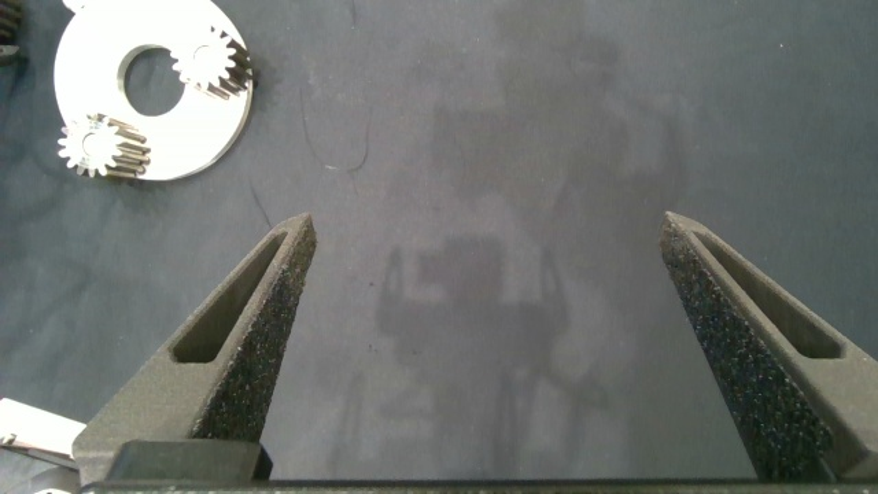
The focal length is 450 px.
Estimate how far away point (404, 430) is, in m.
0.320
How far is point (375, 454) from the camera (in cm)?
32.1
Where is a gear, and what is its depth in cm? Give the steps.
Position in the image: (102, 144)
Edges: (103, 175), (105, 117)
Apparent size = sqrt((105 - 103)**2 + (175 - 117)**2) = 58 px
Real size ~ 3.8 cm
Depth = focal length * real size / apparent size = 450 * 3.8 / 58 = 29.5 cm
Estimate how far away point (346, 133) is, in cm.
31.5
